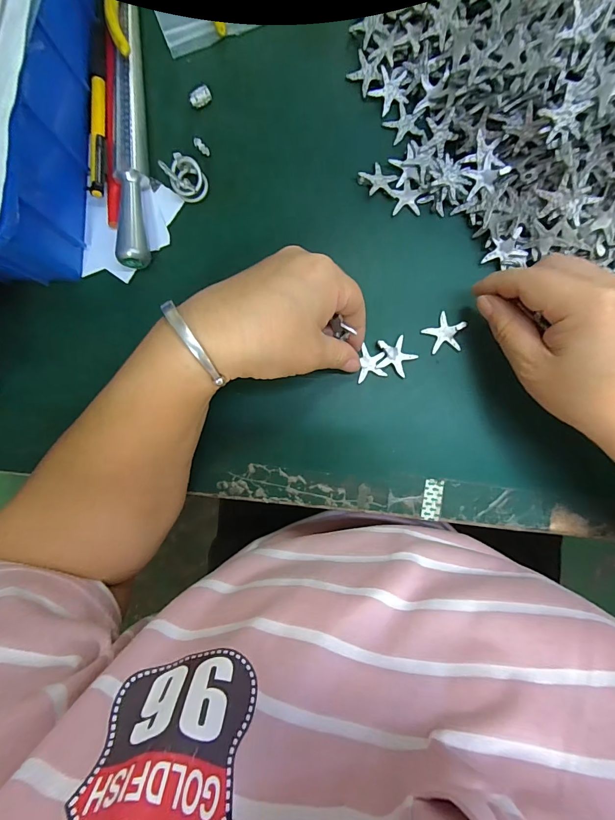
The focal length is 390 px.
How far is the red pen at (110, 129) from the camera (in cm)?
27.1
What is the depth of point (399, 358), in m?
0.267
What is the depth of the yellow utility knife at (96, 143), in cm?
26.6
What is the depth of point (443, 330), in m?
0.268
